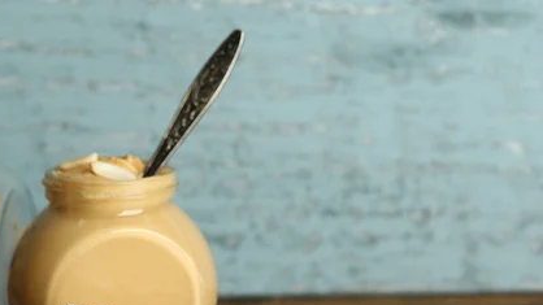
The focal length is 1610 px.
Q: Guess the length of the jar rim @ x=109, y=186. Measure in mm.
A: 52 mm.
